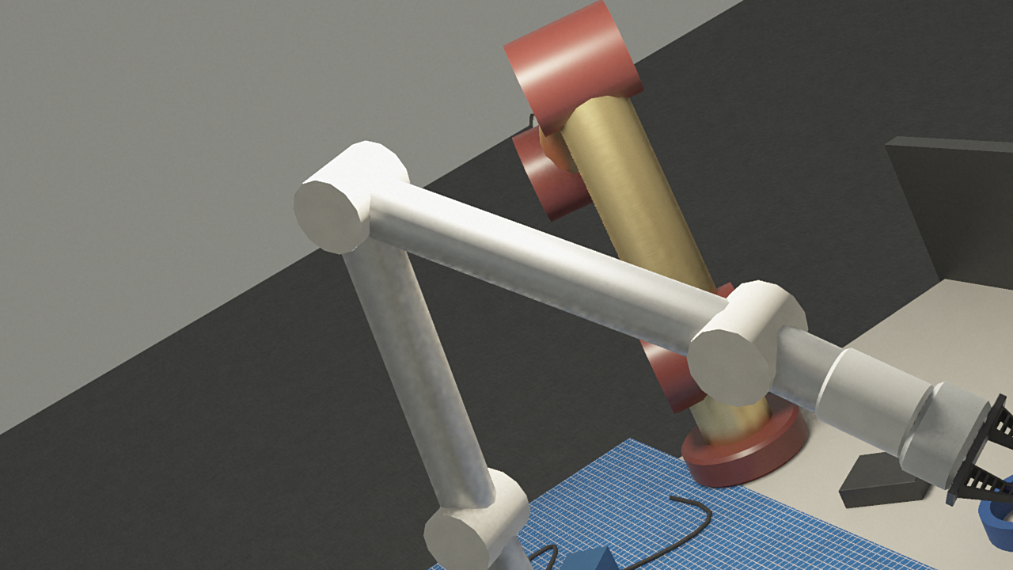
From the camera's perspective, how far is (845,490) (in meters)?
1.697

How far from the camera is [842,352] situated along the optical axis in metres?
1.336

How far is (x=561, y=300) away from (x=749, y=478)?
0.507 metres

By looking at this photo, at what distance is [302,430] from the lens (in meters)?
4.556

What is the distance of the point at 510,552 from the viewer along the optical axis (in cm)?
161.2

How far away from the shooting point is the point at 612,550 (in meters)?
1.841

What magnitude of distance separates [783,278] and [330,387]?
133.3cm

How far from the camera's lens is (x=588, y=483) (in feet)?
6.602

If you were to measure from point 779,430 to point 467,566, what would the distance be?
405mm

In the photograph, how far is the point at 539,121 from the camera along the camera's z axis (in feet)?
5.824

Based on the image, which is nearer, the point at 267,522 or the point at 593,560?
the point at 593,560

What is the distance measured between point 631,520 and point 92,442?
3660 millimetres

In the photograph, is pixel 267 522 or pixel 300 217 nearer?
pixel 300 217

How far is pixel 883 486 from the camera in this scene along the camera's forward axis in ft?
5.489

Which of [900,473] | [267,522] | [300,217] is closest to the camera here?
[300,217]

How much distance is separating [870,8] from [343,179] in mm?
4641

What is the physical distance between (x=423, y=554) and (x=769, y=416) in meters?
1.789

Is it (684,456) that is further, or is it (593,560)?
(684,456)

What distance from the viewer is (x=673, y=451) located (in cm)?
347.9

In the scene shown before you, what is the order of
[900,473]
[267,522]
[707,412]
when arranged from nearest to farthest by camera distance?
[900,473] < [707,412] < [267,522]

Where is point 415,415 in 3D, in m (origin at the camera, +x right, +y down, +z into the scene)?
(-0.078, 0.112, 1.554)

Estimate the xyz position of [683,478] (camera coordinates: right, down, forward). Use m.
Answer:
(0.187, 0.205, 1.918)

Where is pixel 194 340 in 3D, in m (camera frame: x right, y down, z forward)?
(-1.006, 0.177, 5.833)
